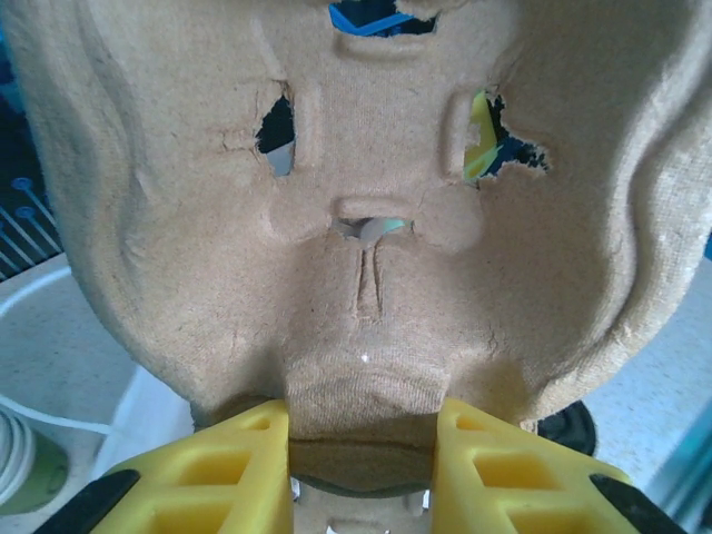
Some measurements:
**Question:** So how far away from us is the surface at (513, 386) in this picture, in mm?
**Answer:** 85

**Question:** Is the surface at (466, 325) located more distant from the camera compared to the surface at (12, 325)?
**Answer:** no

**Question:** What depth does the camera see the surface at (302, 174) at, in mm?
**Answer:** 102

